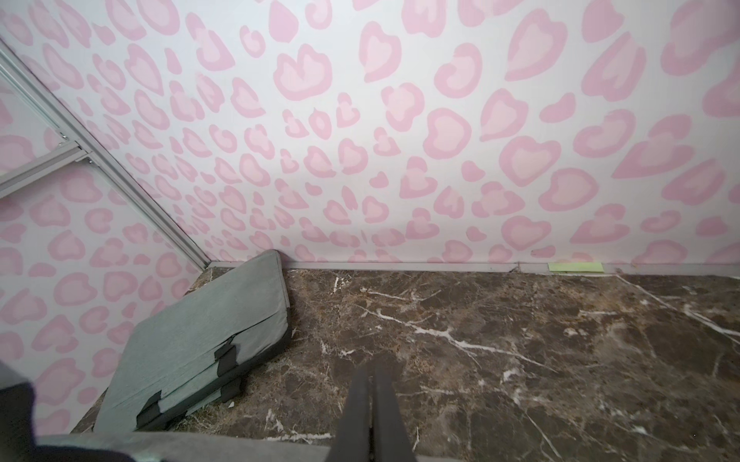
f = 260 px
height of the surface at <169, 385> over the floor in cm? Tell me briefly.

It's 4 centimeters up.

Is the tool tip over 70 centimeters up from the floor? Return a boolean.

false

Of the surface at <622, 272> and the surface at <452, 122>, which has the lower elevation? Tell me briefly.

The surface at <622, 272> is lower.

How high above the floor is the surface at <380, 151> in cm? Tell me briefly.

It's 23 centimeters up.

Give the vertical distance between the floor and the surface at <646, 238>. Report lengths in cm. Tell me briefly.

It's 4 centimeters up.

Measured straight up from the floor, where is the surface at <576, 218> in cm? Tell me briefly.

It's 8 centimeters up.

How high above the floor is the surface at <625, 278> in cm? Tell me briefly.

It's 0 centimeters up.

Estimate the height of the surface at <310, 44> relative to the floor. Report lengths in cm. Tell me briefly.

It's 39 centimeters up.

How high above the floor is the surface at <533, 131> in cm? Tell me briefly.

Its height is 22 centimeters.

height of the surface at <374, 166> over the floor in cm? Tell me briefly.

It's 21 centimeters up.

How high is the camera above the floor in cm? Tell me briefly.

The camera is at 41 centimeters.

